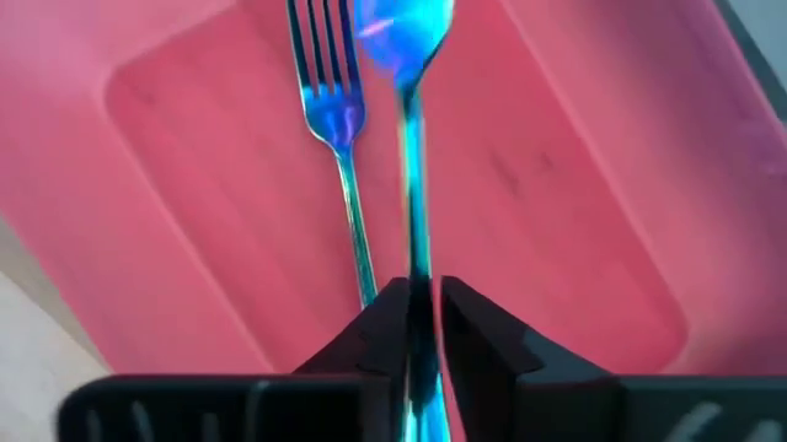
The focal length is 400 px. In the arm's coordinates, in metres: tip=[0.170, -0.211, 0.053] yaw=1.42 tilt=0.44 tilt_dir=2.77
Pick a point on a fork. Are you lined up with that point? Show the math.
Fork: at (335, 109)
Where the gripper would land: (402, 276)
Offset right in the image ~ -0.028 m
Offset up in the image ~ 0.067 m
Image right, in the arm's axes = (cos(yaw), sin(yaw)) = (cos(1.42), sin(1.42)) = (0.150, 0.989)
Image up, in the arm's axes = (-sin(yaw), cos(yaw)) = (-0.989, 0.150)
Move = offset right * image right + offset up * image up = -0.028 * (0.150, 0.989) + 0.067 * (-0.989, 0.150) = (-0.070, -0.018) m
Goal = tip + move = (0.170, -0.211) + (-0.070, -0.018) = (0.100, -0.229) m
Distance to move = sqrt((-0.070)**2 + (-0.018)**2) = 0.072 m
Lined up (within 0.02 m)? 0.072 >= 0.02, so no
